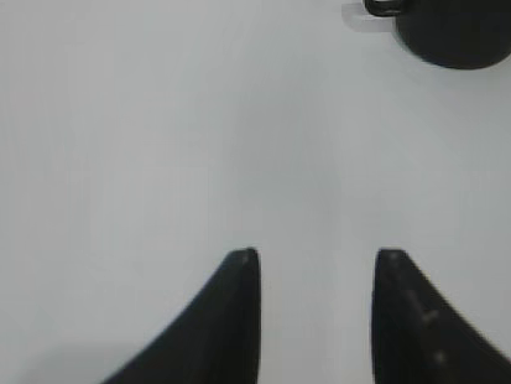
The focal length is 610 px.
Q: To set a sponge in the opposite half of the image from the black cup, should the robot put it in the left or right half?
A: left
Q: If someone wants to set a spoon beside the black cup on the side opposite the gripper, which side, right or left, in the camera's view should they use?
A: right
